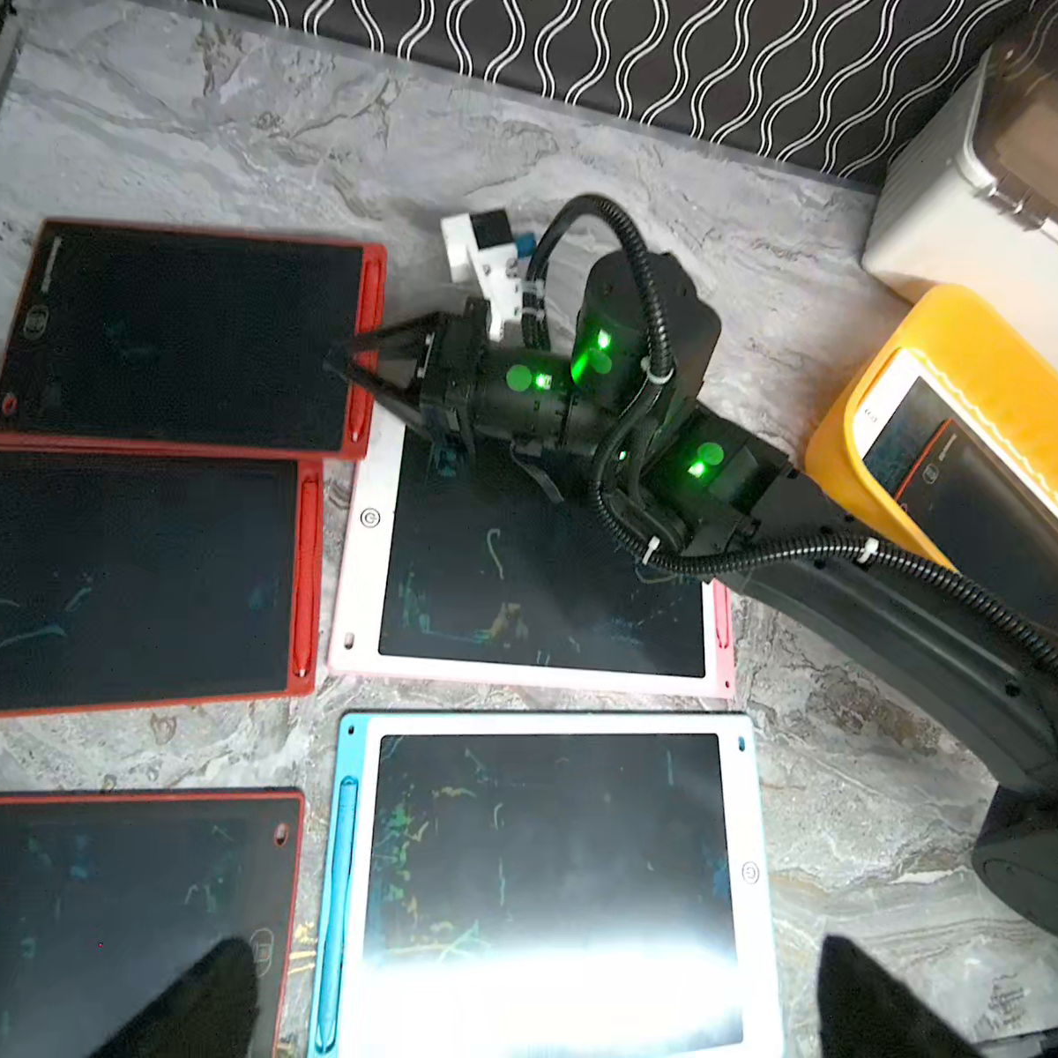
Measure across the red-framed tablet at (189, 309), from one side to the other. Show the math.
Actual size ≈ 16.1 cm
Edge pixels: (179, 453), (195, 227)
Size in the image = √((195 − 179)² + (453 − 227)²) = 227 px
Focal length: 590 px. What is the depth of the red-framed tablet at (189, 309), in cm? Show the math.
Depth = focal length × actual size ÷ size in the image = 590 × 16.1 ÷ 227 = 41.8 cm
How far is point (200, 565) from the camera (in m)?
0.358
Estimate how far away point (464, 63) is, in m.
0.544
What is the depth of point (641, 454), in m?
0.295
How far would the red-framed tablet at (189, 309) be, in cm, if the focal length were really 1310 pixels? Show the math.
Depth = focal length × actual size ÷ size in the image = 1310 × 16.1 ÷ 227 = 92.9 cm
